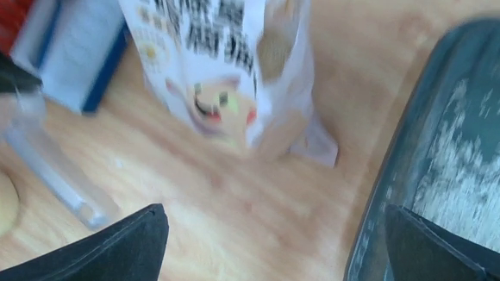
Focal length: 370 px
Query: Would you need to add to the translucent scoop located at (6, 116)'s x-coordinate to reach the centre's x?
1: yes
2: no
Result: 1
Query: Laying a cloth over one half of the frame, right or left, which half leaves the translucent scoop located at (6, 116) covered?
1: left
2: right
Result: 1
